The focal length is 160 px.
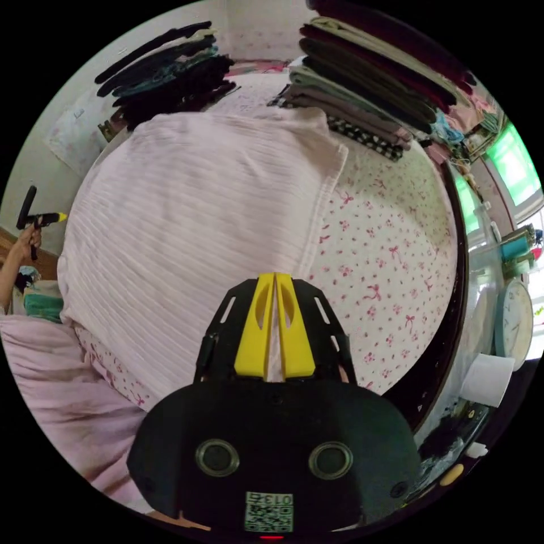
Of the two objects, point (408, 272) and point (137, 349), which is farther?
point (408, 272)

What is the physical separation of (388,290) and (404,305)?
44mm

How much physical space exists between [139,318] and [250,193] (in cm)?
25.7

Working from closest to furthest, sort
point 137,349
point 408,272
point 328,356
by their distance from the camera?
point 328,356 → point 137,349 → point 408,272

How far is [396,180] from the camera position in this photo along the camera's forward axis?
0.25 meters

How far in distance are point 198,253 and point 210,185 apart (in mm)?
120

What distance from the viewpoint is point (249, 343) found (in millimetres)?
69

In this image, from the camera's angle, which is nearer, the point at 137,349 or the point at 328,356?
the point at 328,356

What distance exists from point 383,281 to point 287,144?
31.0 cm

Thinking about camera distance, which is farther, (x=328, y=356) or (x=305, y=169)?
(x=305, y=169)

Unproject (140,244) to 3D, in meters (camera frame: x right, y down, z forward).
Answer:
(-0.216, -0.052, 0.205)

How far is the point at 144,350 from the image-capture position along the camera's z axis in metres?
0.18

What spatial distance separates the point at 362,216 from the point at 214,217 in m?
0.24

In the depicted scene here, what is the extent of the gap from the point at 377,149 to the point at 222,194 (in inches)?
15.10

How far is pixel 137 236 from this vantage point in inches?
8.16

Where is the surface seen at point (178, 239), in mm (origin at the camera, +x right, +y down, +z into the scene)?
(-137, -54, 207)

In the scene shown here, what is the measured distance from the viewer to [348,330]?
0.648ft

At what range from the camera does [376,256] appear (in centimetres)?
21.7

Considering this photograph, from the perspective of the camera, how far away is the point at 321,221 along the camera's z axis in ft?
0.74

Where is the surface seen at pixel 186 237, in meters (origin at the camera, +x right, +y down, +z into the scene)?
(-0.124, -0.056, 0.207)

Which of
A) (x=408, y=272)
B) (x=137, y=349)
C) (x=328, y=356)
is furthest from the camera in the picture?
(x=408, y=272)

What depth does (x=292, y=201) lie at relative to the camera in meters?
0.22

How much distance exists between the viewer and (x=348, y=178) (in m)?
0.24
